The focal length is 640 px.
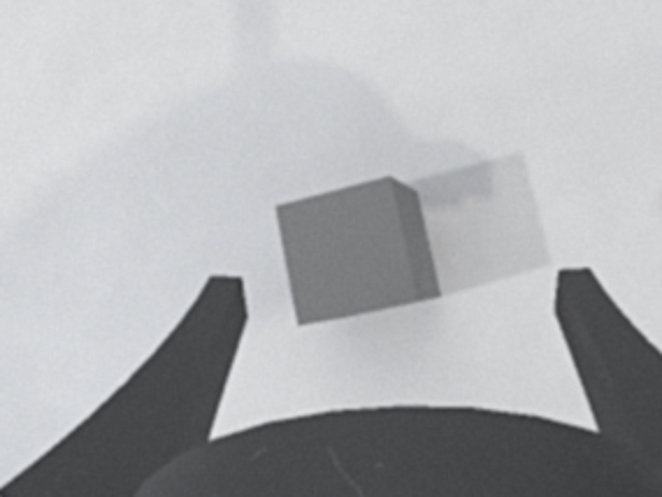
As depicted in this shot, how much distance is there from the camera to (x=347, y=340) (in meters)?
0.23

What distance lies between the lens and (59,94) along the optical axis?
283 mm

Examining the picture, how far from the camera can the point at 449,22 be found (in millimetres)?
220

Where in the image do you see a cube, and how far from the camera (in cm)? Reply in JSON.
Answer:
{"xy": [356, 251], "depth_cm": 18.9}

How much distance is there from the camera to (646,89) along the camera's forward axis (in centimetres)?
19.5

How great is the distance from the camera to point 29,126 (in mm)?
289

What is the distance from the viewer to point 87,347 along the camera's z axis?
269 mm

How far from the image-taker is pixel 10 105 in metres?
0.30
